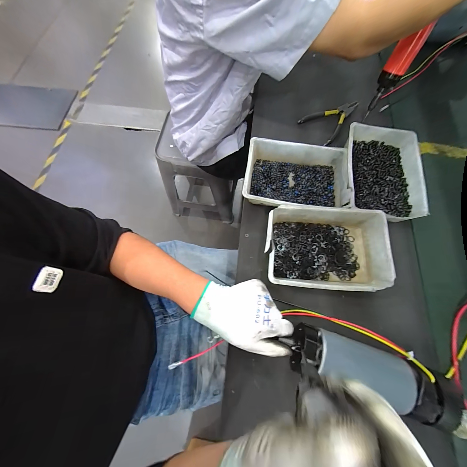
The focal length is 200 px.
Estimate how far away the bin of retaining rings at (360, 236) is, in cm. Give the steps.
Edge pixels: (264, 247), (392, 255)
Actual size across the view ≈ 23.5 cm
Apparent size = √((392 − 264)² + (255 − 247)²) = 128 px
Depth = focal length × actual size ÷ apparent size = 200 × 23.5 ÷ 128 = 36.7 cm
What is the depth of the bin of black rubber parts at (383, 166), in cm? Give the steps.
Edge pixels: (390, 128), (390, 221)
Actual size across the view ≈ 19.4 cm
Apparent size = 221 − 128 = 93 px
Depth = focal length × actual size ÷ apparent size = 200 × 19.4 ÷ 93 = 41.7 cm
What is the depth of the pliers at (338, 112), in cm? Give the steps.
Edge pixels: (358, 102), (323, 145)
Actual size across the view ≈ 13.5 cm
Apparent size = √((358 − 323)² + (145 − 102)²) = 55 px
Depth = focal length × actual size ÷ apparent size = 200 × 13.5 ÷ 55 = 49.1 cm
